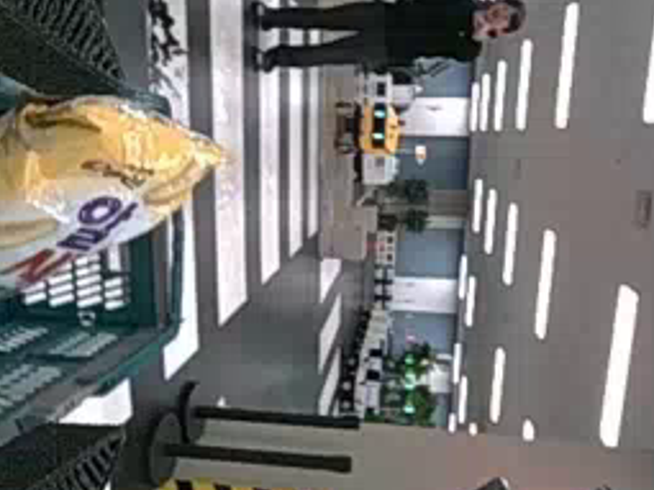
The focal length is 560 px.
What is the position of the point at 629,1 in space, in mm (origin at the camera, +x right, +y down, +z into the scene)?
(2348, -1893, 4300)

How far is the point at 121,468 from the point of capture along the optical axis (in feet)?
7.210

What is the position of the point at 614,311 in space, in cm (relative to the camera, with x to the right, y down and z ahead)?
(219.0, 51.0, 418.4)

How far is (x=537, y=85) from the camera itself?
7099mm

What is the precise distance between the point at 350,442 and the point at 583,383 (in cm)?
279.3

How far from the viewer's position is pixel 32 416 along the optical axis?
1.028 ft

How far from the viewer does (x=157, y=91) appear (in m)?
2.372

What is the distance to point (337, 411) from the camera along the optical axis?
8.734 metres

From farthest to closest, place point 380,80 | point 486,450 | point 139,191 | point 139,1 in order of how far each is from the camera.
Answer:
point 380,80 → point 486,450 → point 139,1 → point 139,191

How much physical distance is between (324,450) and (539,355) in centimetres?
423.0

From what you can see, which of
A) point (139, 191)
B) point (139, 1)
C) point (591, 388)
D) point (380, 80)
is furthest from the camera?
point (380, 80)

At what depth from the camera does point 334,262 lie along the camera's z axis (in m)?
7.936

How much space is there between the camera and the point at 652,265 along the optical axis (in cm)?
358.4

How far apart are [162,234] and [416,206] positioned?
38.418 feet

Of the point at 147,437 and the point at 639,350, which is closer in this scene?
the point at 147,437

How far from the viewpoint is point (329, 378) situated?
25.851 ft

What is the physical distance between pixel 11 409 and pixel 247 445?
109.66 inches

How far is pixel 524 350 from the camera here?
6979 mm

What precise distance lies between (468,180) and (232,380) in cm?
925.2

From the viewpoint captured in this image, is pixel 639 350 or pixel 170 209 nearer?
pixel 170 209

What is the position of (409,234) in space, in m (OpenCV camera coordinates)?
(1.778, -0.217, 12.052)

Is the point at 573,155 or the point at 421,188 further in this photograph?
the point at 421,188

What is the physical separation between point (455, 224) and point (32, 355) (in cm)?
1180.7
